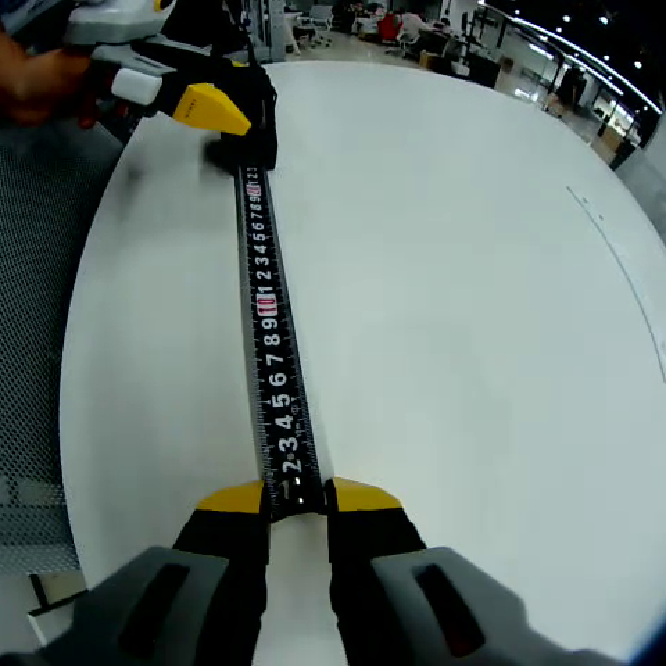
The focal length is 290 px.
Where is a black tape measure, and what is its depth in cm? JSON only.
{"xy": [282, 419], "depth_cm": 12.0}
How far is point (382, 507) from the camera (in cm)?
8.2
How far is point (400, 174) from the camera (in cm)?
21.1
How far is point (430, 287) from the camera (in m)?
0.166
